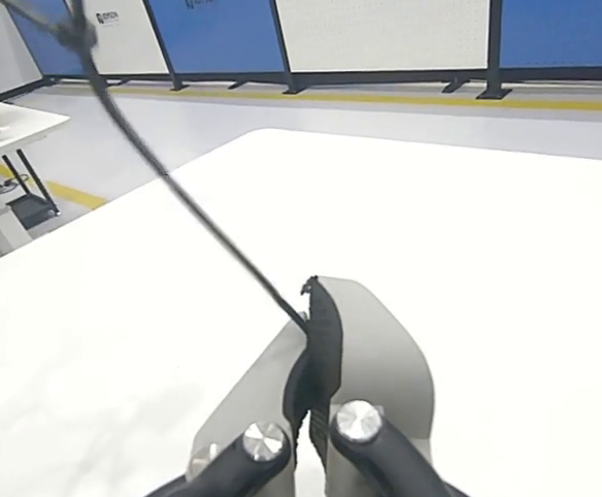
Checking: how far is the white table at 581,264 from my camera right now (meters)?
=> 0.313 meters, roughly.
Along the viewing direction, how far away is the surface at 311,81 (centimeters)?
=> 321.2 centimeters or so.
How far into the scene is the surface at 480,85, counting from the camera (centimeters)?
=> 254.3 centimeters.
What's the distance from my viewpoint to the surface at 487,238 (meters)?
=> Around 0.364 meters.
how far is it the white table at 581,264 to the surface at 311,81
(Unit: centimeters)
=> Around 308.8 centimeters.
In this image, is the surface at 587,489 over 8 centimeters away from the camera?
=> Yes.
